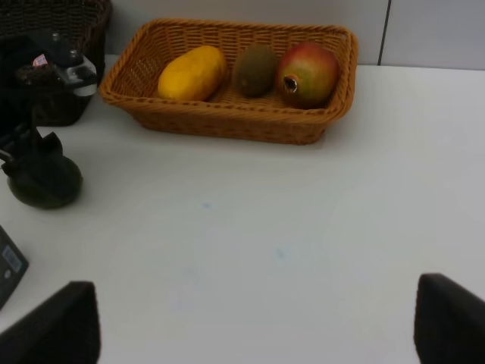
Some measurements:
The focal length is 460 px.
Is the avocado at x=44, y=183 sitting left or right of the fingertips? left
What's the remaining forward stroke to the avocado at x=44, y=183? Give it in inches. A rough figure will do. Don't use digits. thirteen inches
